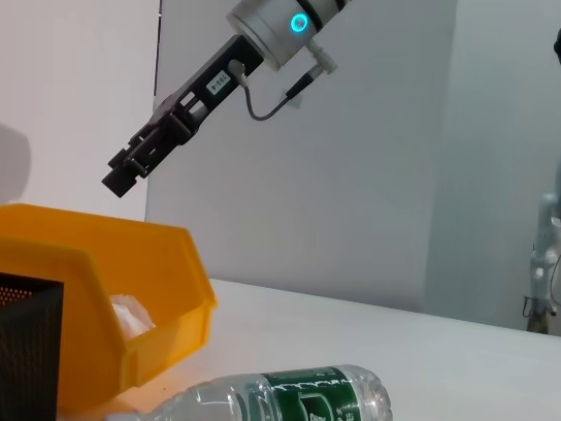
> How far away from the viewer does the bin @ (166, 294) sit?
0.54 metres
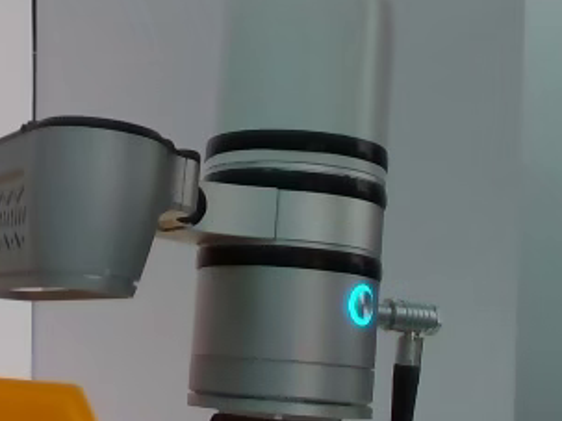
> How far away from the viewer does the spot at (434, 63) sit?
0.89 metres
